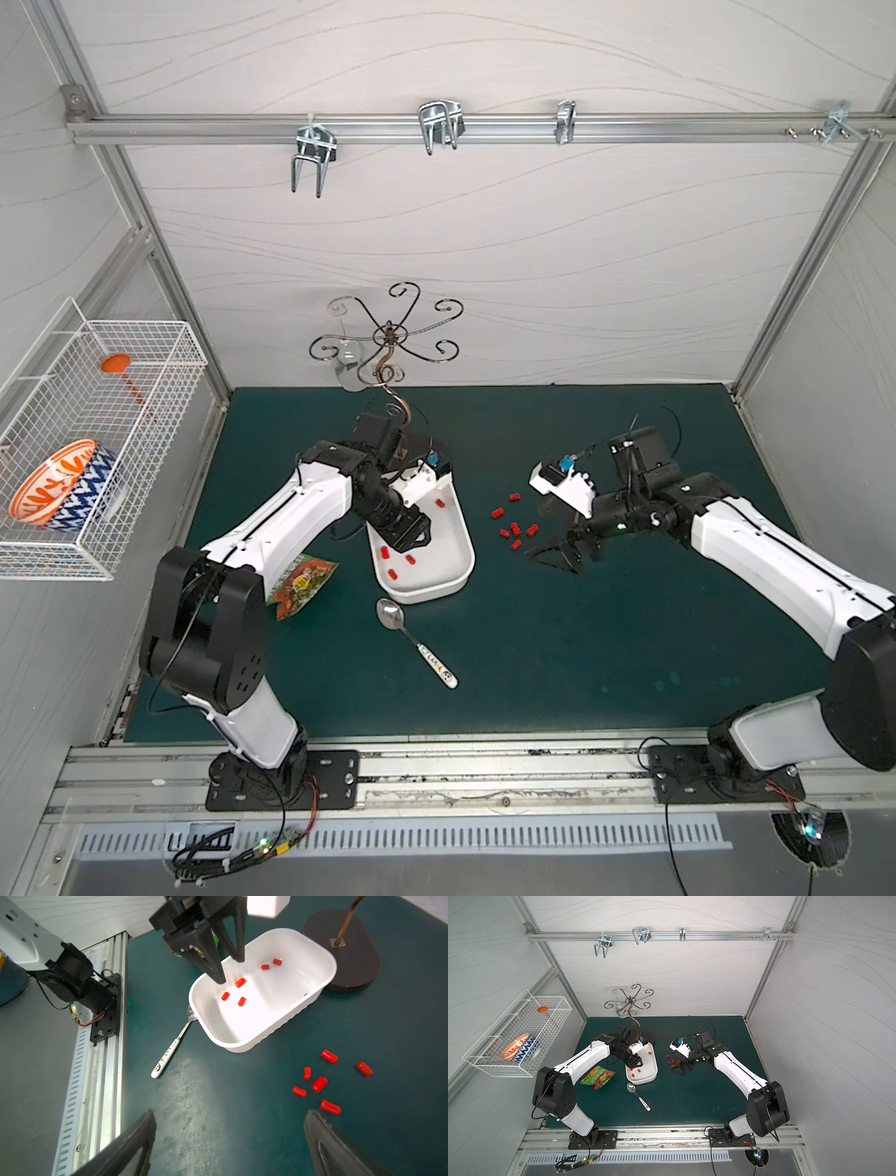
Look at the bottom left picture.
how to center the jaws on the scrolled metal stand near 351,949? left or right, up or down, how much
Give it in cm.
25.9 to the right, 8.8 up
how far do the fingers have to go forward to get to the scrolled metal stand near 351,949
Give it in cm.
30.8
